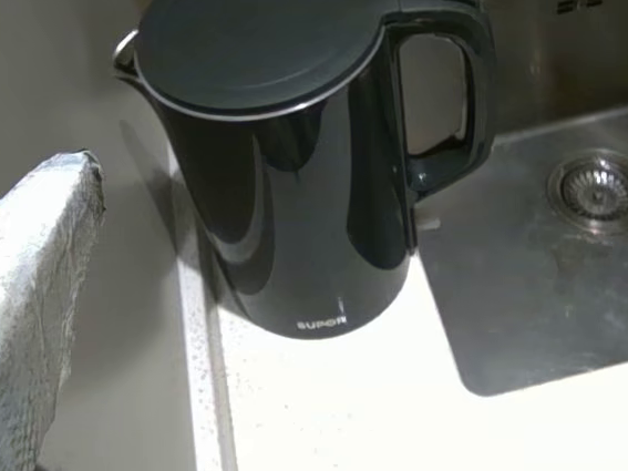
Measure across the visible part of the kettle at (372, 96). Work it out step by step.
Physical size: about 18.1 cm
Endpoints: (189, 193), (491, 35)
Size in pixels = sqrt((491 - 189)^2 + (193 - 35)^2) = 341 px
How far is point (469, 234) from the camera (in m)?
0.800
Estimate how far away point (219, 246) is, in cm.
44.4
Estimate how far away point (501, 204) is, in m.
0.815
